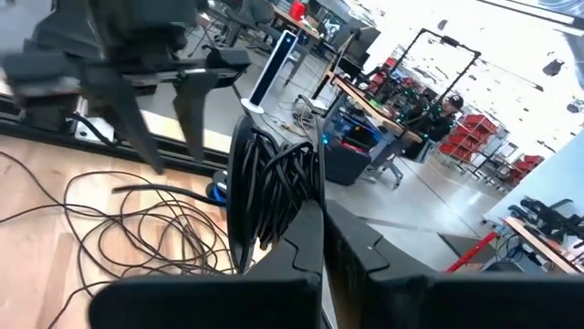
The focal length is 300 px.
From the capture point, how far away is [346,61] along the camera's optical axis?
3.751 meters

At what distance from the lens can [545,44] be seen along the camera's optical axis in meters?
4.458

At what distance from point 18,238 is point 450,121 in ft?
12.693

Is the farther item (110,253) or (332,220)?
(110,253)

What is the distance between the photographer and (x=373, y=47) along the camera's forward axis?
374.9 cm

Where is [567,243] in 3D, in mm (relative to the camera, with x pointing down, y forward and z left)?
(671, 2410, -2283)

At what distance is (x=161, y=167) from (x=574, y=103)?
6290 millimetres

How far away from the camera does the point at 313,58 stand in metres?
5.313

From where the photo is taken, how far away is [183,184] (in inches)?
20.59

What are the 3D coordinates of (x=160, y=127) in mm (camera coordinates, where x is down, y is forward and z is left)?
(-74, 622, 277)

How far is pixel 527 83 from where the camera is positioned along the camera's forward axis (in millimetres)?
4743

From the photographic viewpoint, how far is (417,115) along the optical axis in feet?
10.900

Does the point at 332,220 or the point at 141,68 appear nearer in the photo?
the point at 332,220

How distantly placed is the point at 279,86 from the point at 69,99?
4605 millimetres

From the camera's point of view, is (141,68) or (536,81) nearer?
(141,68)

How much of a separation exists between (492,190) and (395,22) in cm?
346.4

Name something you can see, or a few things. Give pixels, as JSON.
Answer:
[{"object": "coil", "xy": [269, 183]}]

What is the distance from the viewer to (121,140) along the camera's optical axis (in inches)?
19.53
